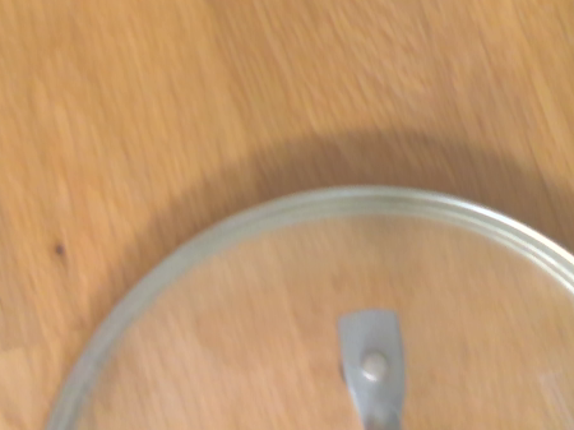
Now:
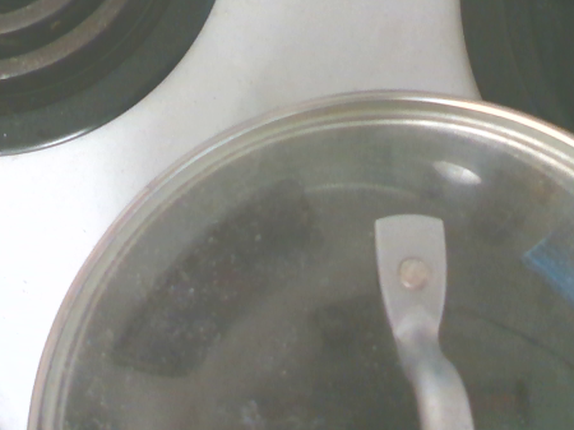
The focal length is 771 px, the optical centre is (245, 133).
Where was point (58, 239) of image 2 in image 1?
out of view
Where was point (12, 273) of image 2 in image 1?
out of view
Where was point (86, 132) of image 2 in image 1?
out of view
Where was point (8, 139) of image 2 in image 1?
out of view
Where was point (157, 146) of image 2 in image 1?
out of view
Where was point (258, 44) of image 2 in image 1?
out of view
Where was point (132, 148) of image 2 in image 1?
out of view
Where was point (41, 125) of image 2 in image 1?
out of view
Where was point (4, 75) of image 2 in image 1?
out of view
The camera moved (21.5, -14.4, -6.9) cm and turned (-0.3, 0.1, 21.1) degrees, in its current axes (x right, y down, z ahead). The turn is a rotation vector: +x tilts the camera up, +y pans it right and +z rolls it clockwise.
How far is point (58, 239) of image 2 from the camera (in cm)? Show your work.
Match in image 1: out of view, so can't triangulate
Depth ≈ 28.6 cm
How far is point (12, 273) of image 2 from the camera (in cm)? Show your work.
Match in image 1: out of view, so can't triangulate
Depth ≈ 28.5 cm
